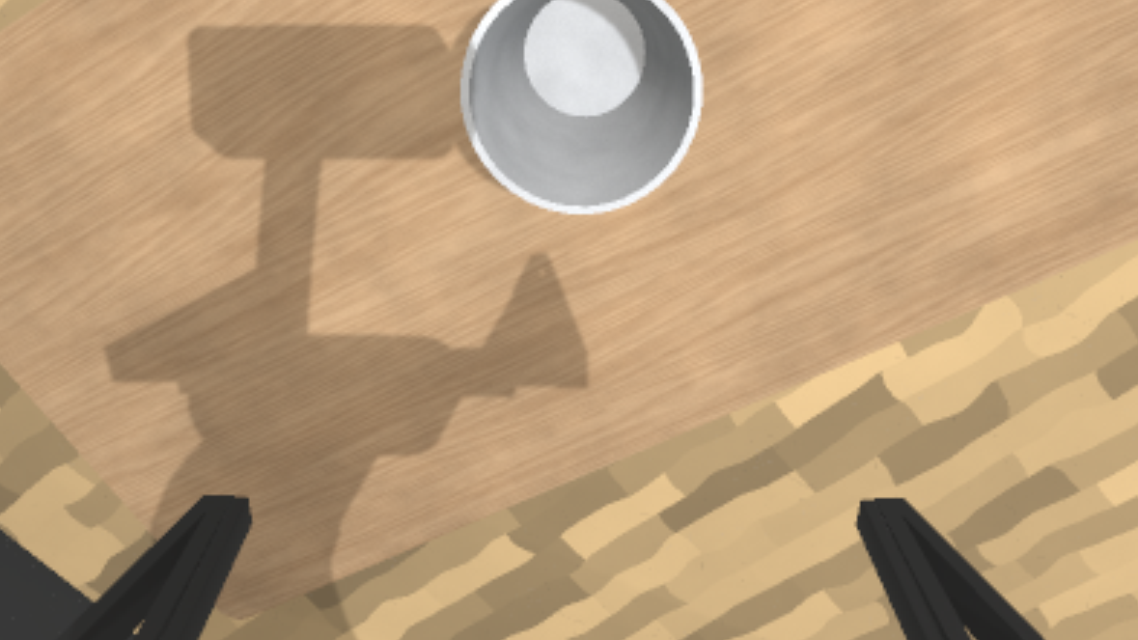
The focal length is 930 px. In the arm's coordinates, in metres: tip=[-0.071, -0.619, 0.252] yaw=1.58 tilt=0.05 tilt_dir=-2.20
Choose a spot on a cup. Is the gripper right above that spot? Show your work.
Cup: at (580, 91)
Going straight down, the gripper lands at: (585, 68)
Gap right in the picture ≈ -0.002 m
Gap up in the picture ≈ -0.010 m
Picture right, in the arm's axes = (cos(yaw), sin(yaw)) = (cos(1.58), sin(1.58)) = (-0.009, 1.000)
Picture up, in the arm's axes = (-sin(yaw), cos(yaw)) = (-1.000, -0.009)
Move = gap right × picture right + gap up × picture up = -0.002 × (-0.009, 1.000) + (-0.010) × (-1.000, -0.009) = (0.010, -0.002) m
Target = tip + move = (-0.071, -0.619) + (0.010, -0.002) = (-0.061, -0.621) m
Distance to move = √(0.010² + (-0.002)²) = 0.010 m
Lined up (within 0.02 m)? 0.010 < 0.02, so yes
